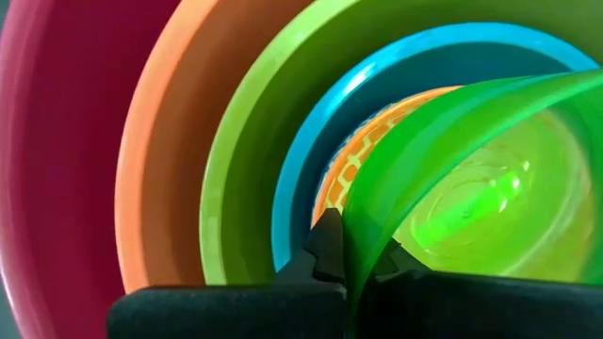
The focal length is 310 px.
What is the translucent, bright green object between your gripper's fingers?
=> A green plastic bowl or cup
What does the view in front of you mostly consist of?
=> It is a close-up view looking down into a set of colourful bowls.
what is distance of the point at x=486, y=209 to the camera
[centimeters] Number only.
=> 12.2
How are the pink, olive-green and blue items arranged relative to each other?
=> They are nested one inside another.
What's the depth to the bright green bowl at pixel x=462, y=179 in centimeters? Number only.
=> 11.8
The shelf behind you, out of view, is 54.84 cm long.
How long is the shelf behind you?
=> 54.84 cm
